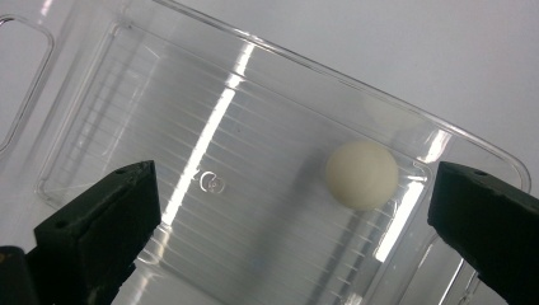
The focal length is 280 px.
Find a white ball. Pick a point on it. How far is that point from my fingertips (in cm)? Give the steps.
Where the fingertips would meet: pixel (292, 170), depth: about 11.4 cm
White ball: pixel (361, 169), depth: about 14.0 cm
Forward = object depth - fingertip depth = 14.0 - 11.4 = 2.6 cm
Right of the fingertips: about 3.7 cm
Down from the fingertips: about 0.1 cm
Straight-line distance = sqrt(forward^2 + right^2 + down^2) = sqrt(2.6^2 + 3.7^2 + 0.1^2) = 4.5 cm
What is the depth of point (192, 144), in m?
0.205
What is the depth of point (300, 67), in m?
0.197
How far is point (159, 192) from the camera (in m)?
0.208
